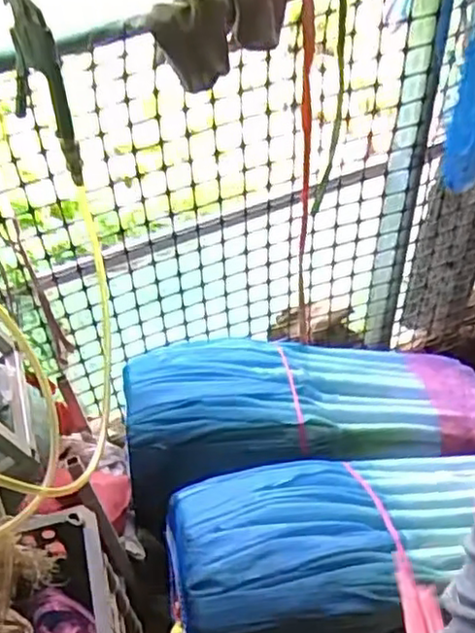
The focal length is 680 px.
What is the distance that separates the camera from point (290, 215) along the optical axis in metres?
1.068

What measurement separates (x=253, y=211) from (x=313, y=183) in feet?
0.316

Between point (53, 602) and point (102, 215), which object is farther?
point (102, 215)

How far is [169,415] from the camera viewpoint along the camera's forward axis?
982 mm

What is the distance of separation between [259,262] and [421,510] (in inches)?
17.89

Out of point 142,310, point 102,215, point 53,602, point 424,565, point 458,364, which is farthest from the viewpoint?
point 458,364

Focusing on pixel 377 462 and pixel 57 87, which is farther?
pixel 377 462

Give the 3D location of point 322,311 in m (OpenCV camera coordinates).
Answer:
(0.148, -0.005, 1.223)

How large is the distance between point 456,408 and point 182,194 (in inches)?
21.55

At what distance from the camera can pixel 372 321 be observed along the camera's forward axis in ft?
4.161

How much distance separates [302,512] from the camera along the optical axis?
2.747 ft

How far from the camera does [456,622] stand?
364 mm

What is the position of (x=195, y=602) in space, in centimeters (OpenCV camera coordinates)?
(-4.8, 33.6, 76.0)

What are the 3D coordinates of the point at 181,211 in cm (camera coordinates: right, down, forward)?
(-8.2, -14.7, 99.8)

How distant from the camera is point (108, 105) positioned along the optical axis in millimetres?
845

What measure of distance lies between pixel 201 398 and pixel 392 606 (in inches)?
15.52

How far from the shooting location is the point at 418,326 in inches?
52.68

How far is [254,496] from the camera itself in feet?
2.813

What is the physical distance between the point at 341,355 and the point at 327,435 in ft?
0.689

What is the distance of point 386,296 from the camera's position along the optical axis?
1.233 m

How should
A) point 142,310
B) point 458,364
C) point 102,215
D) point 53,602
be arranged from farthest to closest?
point 458,364 → point 142,310 → point 102,215 → point 53,602

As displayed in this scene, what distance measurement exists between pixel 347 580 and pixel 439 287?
0.663 metres
